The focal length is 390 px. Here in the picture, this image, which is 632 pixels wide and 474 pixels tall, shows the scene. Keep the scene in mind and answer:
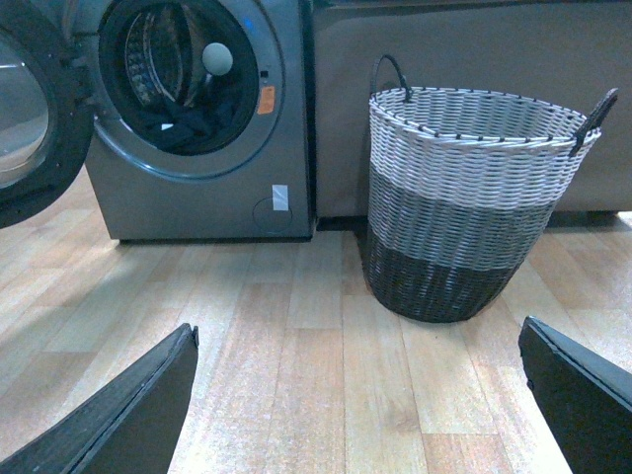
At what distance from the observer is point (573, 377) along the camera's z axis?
82 mm

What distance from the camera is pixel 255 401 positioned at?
2.345 feet

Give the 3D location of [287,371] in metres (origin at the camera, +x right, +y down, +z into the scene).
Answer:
(-0.056, 0.257, 0.775)

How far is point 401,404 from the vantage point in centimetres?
70.1

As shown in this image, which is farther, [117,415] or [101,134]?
[101,134]

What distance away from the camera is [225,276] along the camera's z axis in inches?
41.04

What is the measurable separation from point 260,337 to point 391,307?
1.000 feet

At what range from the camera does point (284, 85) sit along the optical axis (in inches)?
35.12

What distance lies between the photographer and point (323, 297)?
963 millimetres

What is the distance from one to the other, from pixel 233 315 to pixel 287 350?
0.17m

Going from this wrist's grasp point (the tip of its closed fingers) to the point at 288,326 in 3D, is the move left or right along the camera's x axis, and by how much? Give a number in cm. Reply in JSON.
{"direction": "left", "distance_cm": 7.0}

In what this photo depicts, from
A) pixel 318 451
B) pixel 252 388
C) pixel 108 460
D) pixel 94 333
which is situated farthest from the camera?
pixel 94 333

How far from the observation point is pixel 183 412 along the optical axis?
0.09 meters

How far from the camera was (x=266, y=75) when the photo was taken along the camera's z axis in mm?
888

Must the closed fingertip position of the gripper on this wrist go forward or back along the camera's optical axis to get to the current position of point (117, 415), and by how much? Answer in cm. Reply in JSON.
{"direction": "back", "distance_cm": 3.0}

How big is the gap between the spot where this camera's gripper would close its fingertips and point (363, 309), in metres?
0.84

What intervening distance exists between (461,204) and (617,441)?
2.201 feet

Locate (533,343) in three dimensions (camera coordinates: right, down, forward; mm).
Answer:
(53, 25, 95)

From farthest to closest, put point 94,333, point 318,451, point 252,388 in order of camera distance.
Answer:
point 94,333, point 252,388, point 318,451

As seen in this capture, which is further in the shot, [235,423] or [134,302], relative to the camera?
[134,302]

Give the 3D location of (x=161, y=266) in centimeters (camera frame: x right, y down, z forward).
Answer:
(-43.0, 6.8, 108.8)

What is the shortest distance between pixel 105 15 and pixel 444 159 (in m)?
0.75

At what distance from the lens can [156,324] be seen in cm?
90.4

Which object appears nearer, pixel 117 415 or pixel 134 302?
pixel 117 415

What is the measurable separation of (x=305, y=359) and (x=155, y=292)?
44.3cm

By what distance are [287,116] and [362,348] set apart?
55.1 cm

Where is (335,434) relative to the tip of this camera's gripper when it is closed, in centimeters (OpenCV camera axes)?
(2.3, 29.9, 55.1)
